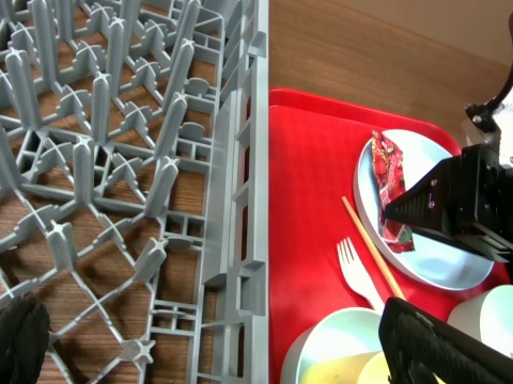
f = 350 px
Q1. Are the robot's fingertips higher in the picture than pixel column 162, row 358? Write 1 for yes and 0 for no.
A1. 1

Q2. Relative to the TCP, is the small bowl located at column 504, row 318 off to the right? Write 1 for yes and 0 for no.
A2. 1

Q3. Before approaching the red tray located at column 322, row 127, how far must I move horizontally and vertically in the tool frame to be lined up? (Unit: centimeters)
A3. right by 12.2 cm and down by 3.4 cm

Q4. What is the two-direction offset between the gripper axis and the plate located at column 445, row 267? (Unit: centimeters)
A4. right by 24.2 cm and down by 15.6 cm

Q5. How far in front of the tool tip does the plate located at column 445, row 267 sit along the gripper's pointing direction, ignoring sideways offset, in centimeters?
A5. 21.9 cm

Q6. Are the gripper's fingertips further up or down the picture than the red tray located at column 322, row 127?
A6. down

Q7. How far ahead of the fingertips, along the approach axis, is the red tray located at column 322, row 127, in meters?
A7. 0.316 m

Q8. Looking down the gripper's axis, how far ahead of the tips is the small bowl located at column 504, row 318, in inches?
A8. 7.0 in

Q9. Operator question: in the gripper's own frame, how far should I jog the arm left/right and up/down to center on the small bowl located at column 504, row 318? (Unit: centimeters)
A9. right by 28.4 cm and down by 18.5 cm

